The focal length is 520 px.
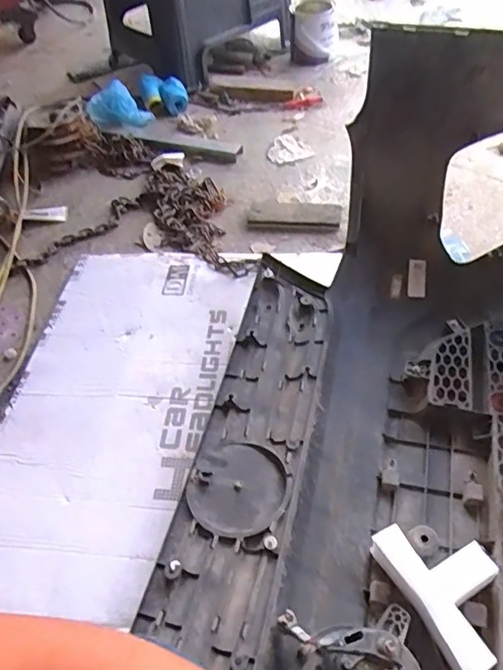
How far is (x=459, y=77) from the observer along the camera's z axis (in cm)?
95.6

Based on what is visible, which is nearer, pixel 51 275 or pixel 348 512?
pixel 348 512

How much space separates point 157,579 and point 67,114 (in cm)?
123.9

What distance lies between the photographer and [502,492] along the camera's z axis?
71.9cm

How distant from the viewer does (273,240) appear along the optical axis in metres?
1.179

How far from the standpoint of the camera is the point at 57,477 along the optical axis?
82.3 centimetres

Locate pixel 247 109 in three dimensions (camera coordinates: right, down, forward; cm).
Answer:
(-1.3, -68.2, 158.5)

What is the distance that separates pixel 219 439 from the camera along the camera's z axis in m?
0.784

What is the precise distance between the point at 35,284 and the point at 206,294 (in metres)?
0.406

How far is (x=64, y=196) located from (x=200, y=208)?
0.383 metres

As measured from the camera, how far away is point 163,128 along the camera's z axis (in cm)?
152.3

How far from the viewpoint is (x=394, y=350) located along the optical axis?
0.917 m

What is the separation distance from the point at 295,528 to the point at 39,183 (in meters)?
1.151

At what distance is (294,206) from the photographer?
1.240m

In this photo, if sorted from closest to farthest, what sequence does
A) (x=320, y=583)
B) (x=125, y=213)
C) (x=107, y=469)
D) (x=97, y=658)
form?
1. (x=97, y=658)
2. (x=320, y=583)
3. (x=107, y=469)
4. (x=125, y=213)

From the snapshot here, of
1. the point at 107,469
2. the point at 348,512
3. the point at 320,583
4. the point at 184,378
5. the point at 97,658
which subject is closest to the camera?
the point at 97,658

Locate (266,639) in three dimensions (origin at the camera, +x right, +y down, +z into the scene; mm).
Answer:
(16, 344, 591)

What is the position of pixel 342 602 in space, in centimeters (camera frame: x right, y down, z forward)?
(11.3, 33.3, 65.3)

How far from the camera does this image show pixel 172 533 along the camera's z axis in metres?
0.691

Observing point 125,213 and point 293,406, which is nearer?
point 293,406

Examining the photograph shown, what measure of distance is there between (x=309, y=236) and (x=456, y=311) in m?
0.369

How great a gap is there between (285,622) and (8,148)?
4.412 ft

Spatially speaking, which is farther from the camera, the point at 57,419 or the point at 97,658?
the point at 57,419
